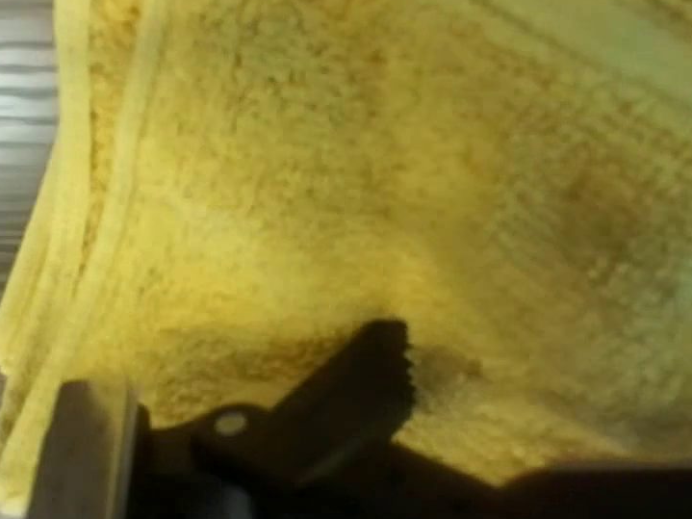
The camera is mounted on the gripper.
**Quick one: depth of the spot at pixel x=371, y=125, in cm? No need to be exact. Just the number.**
13

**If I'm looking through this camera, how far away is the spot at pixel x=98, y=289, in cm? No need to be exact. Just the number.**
15

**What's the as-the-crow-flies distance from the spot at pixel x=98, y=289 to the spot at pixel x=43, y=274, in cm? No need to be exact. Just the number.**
1

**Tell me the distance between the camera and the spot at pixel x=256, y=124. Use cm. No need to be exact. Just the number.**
13

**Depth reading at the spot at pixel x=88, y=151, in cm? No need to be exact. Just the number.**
14

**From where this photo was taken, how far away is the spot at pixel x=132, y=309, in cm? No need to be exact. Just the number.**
15

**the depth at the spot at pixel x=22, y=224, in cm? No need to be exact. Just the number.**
16

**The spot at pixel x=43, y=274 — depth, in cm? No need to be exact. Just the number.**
15

